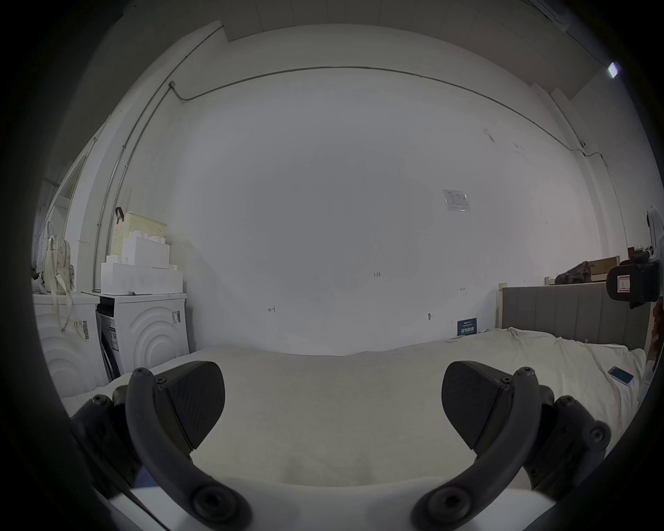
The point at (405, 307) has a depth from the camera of 1127 millimeters.
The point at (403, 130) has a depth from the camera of 1260 millimeters.
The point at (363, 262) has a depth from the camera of 1161 millimeters.
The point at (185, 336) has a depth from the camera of 978 millimeters.
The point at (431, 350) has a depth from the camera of 922 millimeters.
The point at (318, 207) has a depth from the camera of 1201 millimeters.
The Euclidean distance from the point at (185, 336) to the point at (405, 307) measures 1412 millimeters.
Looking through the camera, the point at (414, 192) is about 1205 millimeters away.
